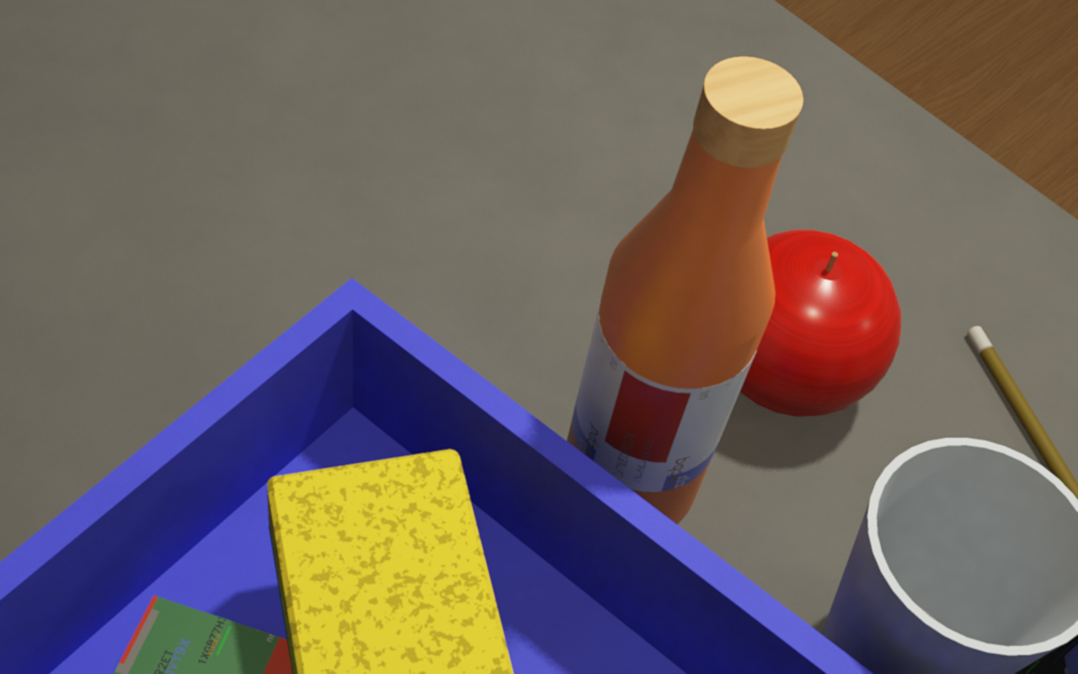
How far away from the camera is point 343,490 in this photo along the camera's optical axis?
488 mm

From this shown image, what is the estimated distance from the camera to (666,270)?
0.453m

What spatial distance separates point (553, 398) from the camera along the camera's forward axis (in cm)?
61.4

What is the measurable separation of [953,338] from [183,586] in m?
0.374

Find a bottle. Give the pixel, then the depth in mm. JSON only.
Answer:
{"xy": [689, 296], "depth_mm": 453}

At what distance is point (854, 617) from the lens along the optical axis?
19.67 inches

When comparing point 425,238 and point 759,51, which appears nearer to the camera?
point 425,238

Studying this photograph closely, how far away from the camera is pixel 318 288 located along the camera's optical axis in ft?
2.083

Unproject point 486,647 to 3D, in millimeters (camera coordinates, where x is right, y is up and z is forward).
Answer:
(-18, -105, 463)

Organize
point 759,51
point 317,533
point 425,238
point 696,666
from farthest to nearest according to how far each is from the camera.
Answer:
point 759,51, point 425,238, point 696,666, point 317,533

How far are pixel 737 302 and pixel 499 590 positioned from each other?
17.1 centimetres

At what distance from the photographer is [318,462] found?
0.578m

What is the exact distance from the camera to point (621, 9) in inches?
30.36

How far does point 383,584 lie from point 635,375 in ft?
0.376

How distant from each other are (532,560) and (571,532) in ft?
0.124

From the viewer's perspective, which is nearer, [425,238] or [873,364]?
[873,364]

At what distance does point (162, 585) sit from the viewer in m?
0.539

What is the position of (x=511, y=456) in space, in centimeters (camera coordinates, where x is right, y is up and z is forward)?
(-1.1, -4.6, 52.5)
